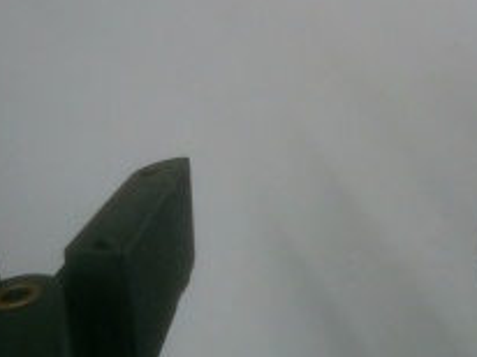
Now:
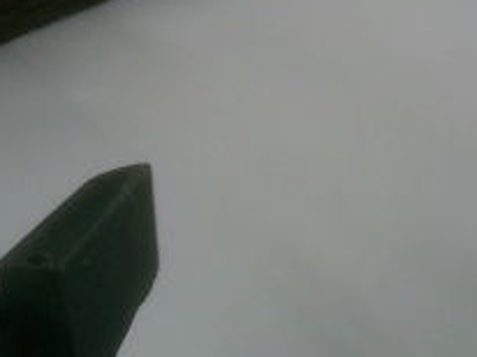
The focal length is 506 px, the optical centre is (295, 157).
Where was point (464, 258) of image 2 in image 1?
out of view
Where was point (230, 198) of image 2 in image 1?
[266, 20]
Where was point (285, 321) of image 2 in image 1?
[304, 167]
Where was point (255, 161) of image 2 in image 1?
out of view
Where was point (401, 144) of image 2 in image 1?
out of view
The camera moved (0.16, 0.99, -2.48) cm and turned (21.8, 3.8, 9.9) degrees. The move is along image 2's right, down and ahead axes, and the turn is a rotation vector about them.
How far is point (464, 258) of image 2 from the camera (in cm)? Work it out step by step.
Match in image 1: out of view, so can't triangulate
Depth by eye ≈ 22.3 cm
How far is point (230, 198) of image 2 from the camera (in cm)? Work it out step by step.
Match in image 1: (266, 20)
Lens distortion: small
With the camera's turn undone = (266, 20) rotated by (-21.8, -3.8, -9.9) degrees = (227, 225)
Parallax in y = 225 - 198 = 27 px
Pixels from centre = 225 - 157 = 68 px
Depth = (focal length × move down - pixels from centre × move ahead) / parallax = (506 × 0.99 - 68 × (-2.48)) / 27 = (500.94 - (-168.64)) / 27 = 669.58 / 27 = 24.8 cm
